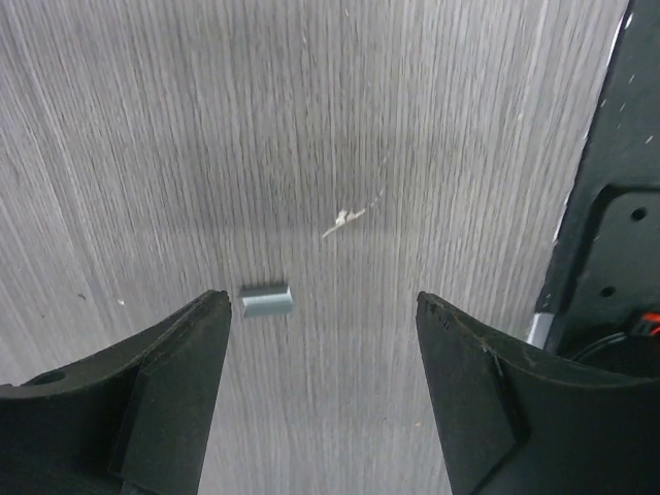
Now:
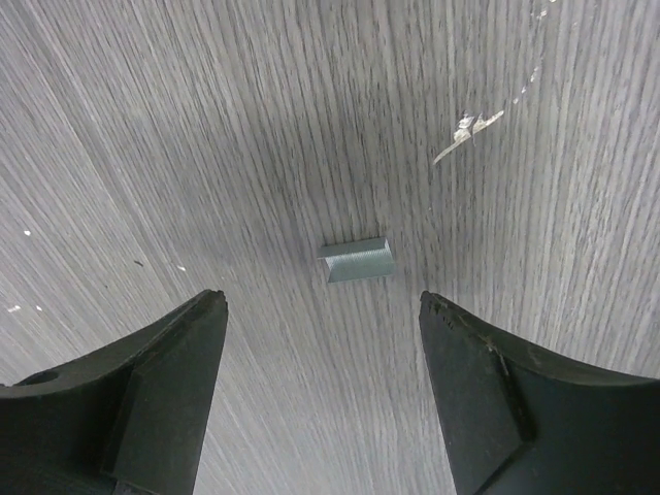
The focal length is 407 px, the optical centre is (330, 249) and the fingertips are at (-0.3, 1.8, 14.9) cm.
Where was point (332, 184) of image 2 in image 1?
[252, 245]
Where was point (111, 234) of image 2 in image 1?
[62, 271]
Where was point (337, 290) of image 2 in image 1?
[249, 324]
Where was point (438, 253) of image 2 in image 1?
[324, 299]
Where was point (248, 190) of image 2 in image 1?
[189, 244]
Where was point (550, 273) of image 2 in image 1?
[397, 316]
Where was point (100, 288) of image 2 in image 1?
[36, 317]
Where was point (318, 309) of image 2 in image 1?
[232, 340]
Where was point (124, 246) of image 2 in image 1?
[71, 282]
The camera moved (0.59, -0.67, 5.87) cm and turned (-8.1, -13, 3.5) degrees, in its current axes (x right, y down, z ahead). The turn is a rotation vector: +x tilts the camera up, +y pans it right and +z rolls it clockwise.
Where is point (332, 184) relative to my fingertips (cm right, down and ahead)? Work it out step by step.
Same point in image 1: (252, 245)
Lens distortion: small, but the parallax is too slight for a reliable depth
Estimated depth ≈ 13.6 cm
Right of the camera = (x − centre x) × depth / focal length = (332 − 330) × 13.6 / 407 = 0.1 cm
Down from the camera = (y − centre y) × depth / focal length = (184 − 249) × 13.6 / 407 = -2.2 cm
Offset = (right, down, depth) − fingertips = (0.1, -2.2, 13.6) − (-0.3, 1.8, 14.9) = (0.4, -4.0, -1.3) cm
Would closing now pinch that exact spot? no
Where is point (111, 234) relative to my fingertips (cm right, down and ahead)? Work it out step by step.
Same point in image 1: (62, 271)
Lens distortion: small
Without the rotation = (62, 271) rotated by (8.1, 13, -3.5) degrees = (179, 226)
Shift in x = 179 − 111 = 68 px
Pixels from centre = 179 − 330 = -151 px
Depth = (focal length × move right − pixels from centre × move ahead) / shift = (407 × 0.59 − (-151) × 5.87) / 68 = (240.13 − (-886.37)) / 68 = 1126.5 / 68 = 16.6 cm
Right of the camera = (x − centre x) × depth / focal length = (111 − 330) × 16.6 / 407 = -8.9 cm
Down from the camera = (y − centre y) × depth / focal length = (234 − 249) × 16.6 / 407 = -0.6 cm
Offset = (right, down, depth) − fingertips = (-8.9, -0.6, 16.6) − (-0.3, 1.8, 14.9) = (-8.6, -2.4, 1.7) cm
Would closing now pinch that exact spot? no
